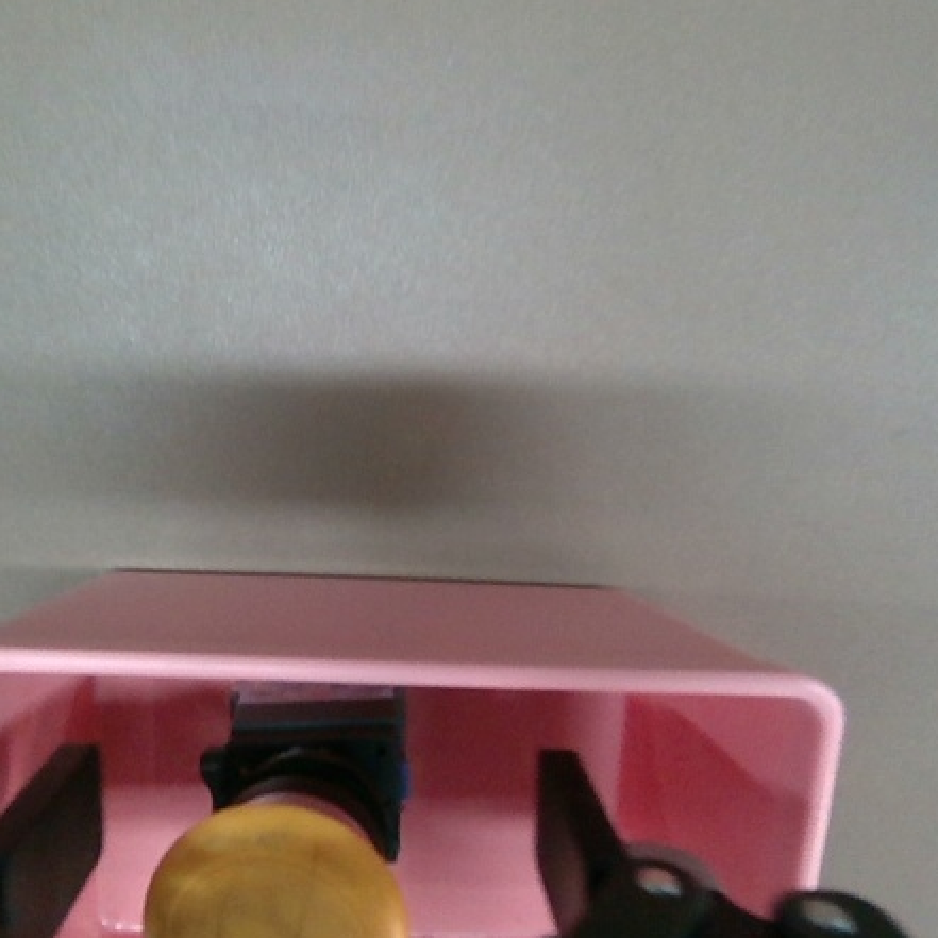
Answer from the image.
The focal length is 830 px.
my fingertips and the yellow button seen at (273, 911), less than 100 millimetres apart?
Yes
